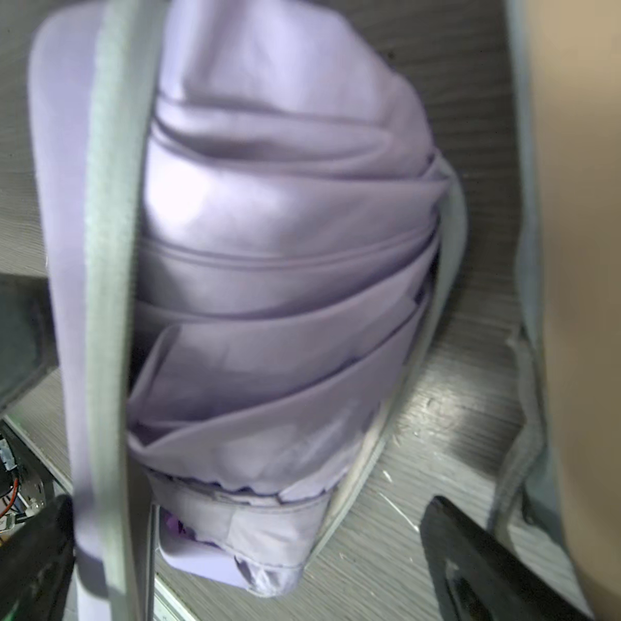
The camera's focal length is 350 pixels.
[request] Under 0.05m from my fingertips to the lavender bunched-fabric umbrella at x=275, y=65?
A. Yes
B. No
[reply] B
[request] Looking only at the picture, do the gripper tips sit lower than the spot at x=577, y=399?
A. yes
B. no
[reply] A
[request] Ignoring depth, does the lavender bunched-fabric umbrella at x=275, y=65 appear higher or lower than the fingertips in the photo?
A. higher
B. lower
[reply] A
